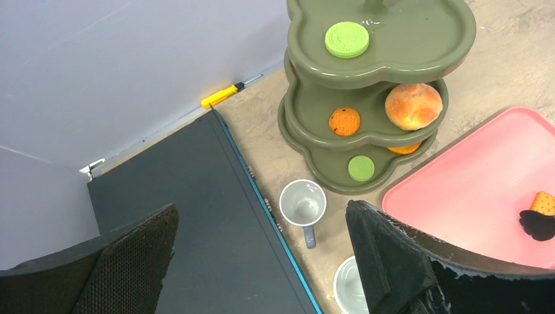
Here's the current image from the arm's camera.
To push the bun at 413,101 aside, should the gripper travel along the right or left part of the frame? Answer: Right
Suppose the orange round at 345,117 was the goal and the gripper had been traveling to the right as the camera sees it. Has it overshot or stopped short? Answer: Stopped short
